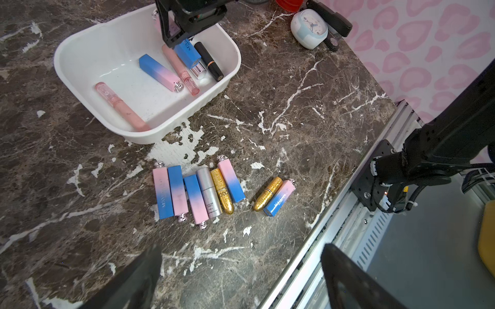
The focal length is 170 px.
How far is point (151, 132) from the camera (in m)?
0.226
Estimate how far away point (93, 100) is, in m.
0.270
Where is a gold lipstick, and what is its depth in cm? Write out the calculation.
Position in the image: (265, 196)
Endpoints: (255, 210), (279, 177)
Size in pixels = sqrt((279 - 255)^2 + (210 - 177)^2) = 41 px
Physical size: about 7.3 cm
Distance = focal length * physical size / size in pixels = 170 * 7.3 / 41 = 30.3 cm
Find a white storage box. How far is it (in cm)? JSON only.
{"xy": [97, 56], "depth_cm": 26.2}
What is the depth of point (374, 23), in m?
0.530
